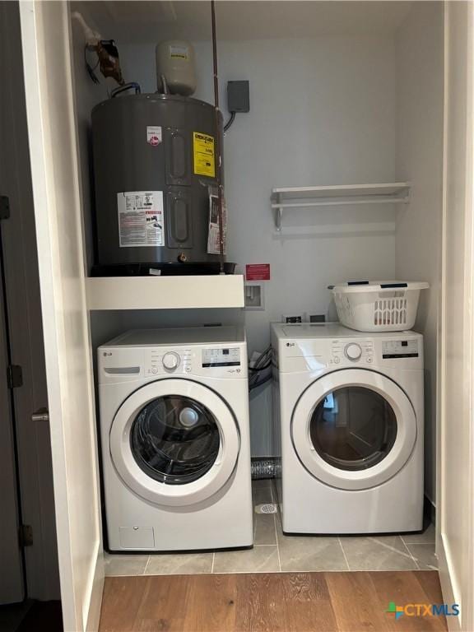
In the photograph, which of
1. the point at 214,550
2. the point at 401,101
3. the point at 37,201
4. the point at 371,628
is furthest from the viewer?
the point at 401,101

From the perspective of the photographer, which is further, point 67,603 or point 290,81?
point 290,81

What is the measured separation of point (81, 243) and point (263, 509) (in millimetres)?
1494

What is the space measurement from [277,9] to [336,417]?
1.91 metres

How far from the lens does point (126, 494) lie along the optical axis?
1.82 meters

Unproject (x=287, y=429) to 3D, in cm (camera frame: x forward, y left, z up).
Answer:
(189, -21, -47)

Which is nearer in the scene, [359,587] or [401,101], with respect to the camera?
[359,587]

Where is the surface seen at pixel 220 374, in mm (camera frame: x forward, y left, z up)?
(1777, 63, -230)

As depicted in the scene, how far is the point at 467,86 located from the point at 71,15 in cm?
143

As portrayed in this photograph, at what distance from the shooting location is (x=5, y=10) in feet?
5.24

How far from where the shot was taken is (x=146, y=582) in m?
1.71

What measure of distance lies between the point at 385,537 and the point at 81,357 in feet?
4.81

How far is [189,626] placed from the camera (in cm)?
150

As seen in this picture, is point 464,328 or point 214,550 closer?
point 464,328

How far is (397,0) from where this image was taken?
6.95 feet

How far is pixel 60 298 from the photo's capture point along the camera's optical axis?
1170mm

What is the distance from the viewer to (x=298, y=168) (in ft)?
8.20

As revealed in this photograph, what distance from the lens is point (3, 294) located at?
164 centimetres

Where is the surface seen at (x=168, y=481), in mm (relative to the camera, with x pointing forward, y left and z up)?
(1822, 275, -665)

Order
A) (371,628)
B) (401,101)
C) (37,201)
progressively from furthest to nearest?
(401,101), (371,628), (37,201)

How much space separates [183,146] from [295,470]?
4.54 feet

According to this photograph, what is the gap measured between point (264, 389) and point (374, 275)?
0.89m

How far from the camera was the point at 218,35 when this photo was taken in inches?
93.4
